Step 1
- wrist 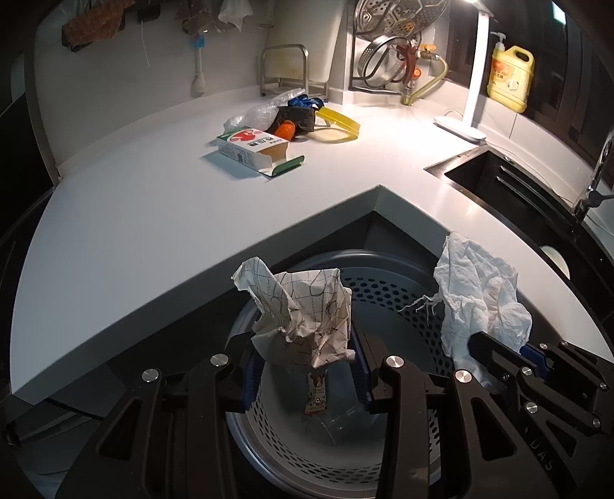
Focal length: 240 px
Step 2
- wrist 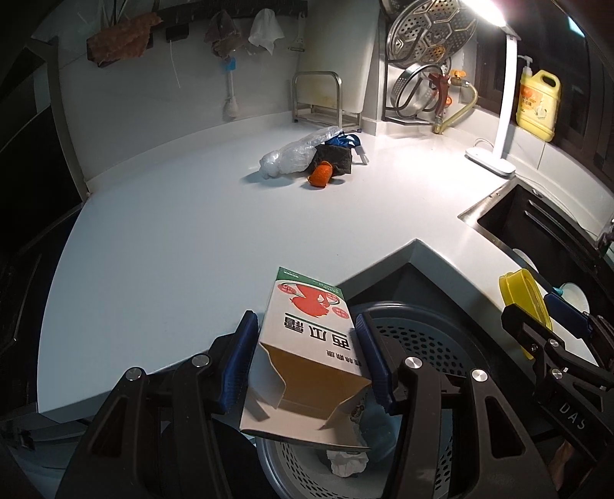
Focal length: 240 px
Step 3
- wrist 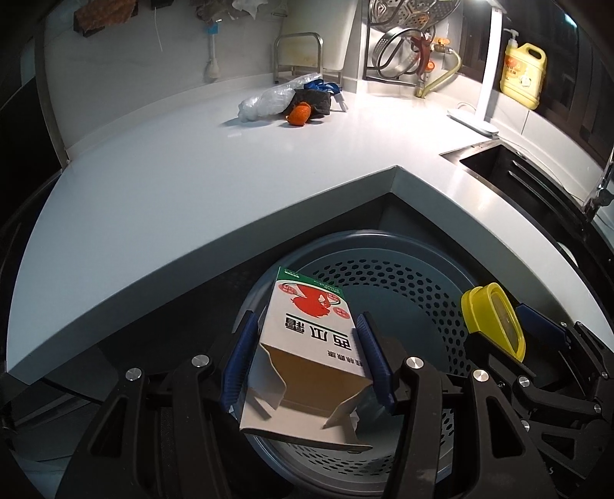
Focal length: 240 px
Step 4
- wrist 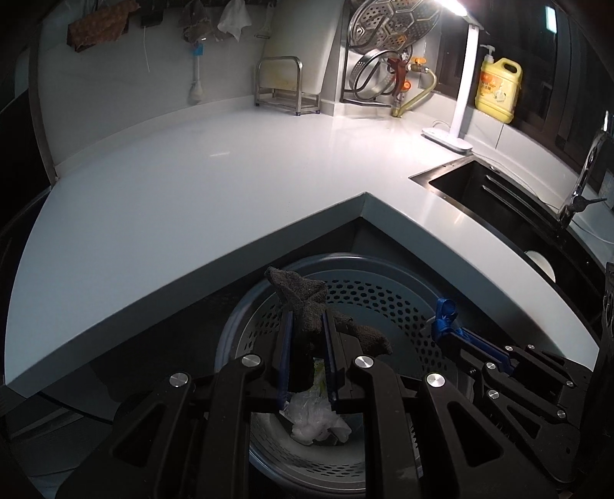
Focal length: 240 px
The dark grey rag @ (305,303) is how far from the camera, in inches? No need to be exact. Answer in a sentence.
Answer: The distance from the camera to the dark grey rag @ (305,303) is 5 inches.
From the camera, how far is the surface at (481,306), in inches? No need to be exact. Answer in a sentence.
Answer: The distance between the lens and the surface at (481,306) is 8 inches.
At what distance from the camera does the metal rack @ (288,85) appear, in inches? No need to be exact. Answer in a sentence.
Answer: Relative to the camera, the metal rack @ (288,85) sits at a depth of 20 inches.
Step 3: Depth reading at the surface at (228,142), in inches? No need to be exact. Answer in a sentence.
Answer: From where the picture was taken, the surface at (228,142) is about 10 inches away.
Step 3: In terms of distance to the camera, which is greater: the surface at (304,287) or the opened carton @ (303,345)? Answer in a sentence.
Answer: Out of the surface at (304,287) and the opened carton @ (303,345), the one further from the camera is the surface at (304,287).
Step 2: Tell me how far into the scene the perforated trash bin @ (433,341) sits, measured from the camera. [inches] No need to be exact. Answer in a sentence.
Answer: Looking through the camera, the perforated trash bin @ (433,341) is about 10 inches away.
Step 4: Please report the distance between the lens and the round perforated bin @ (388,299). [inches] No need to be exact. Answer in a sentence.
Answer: The round perforated bin @ (388,299) sits 12 inches from the camera.
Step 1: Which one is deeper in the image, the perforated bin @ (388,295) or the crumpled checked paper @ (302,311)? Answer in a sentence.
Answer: Of the two, the crumpled checked paper @ (302,311) and the perforated bin @ (388,295), the farther is the perforated bin.
